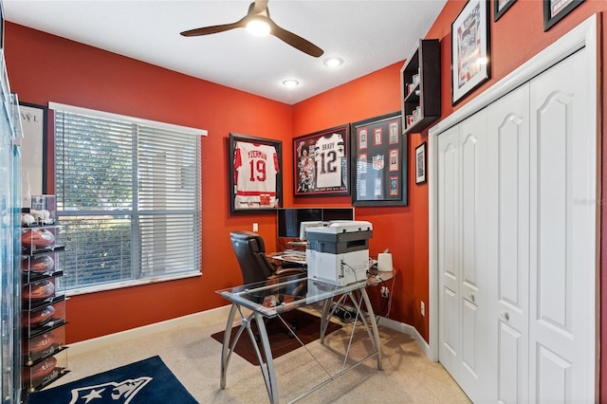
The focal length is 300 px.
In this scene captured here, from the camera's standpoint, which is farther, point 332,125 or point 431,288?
point 332,125

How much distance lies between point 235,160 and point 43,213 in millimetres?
2059

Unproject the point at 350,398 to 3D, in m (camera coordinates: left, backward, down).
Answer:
(-0.33, -2.12, 1.39)

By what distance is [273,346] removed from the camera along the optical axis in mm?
2910

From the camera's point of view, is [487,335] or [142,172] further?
[142,172]

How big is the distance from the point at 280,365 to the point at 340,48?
3032mm

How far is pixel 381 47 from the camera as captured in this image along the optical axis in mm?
3004

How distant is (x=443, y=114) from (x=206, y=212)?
281 cm

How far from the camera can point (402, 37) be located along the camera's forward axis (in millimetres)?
2820

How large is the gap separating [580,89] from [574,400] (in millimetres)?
1203

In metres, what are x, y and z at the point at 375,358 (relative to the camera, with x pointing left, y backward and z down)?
(-0.63, -2.63, 1.37)

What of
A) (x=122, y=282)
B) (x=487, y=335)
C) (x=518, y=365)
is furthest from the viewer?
(x=122, y=282)

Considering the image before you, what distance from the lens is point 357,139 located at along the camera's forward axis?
3.72 meters

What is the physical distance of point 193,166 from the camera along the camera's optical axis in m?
3.65

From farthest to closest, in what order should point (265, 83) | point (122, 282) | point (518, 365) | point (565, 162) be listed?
point (265, 83) > point (122, 282) > point (518, 365) > point (565, 162)

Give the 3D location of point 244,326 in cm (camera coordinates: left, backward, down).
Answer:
(40, -202, 84)

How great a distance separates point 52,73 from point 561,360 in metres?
4.09

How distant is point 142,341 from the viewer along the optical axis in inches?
119

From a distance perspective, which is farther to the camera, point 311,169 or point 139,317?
point 311,169

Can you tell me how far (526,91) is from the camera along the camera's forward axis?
4.77 ft

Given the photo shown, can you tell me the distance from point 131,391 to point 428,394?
217cm

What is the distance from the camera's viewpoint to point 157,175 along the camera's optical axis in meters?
3.38

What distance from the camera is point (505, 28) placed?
60.8 inches
